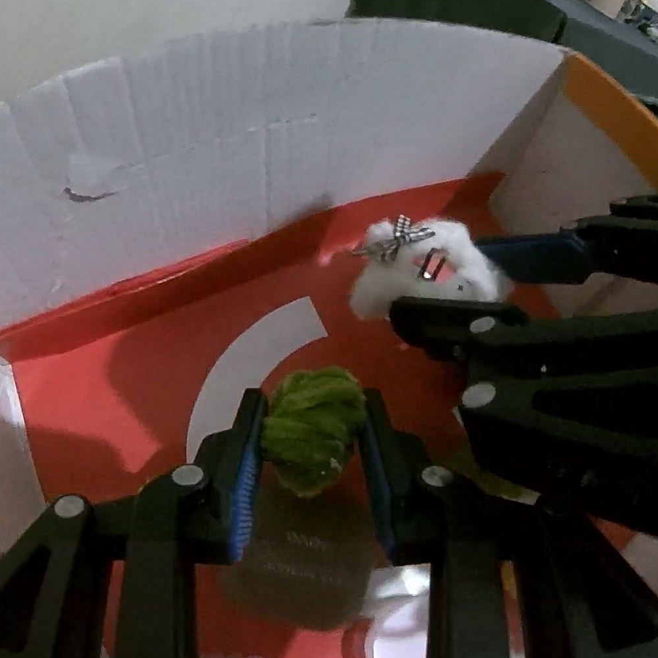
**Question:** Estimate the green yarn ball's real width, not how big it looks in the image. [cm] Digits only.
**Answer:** 2.5

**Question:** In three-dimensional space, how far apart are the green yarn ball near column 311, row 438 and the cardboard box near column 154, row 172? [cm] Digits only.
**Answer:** 9.0

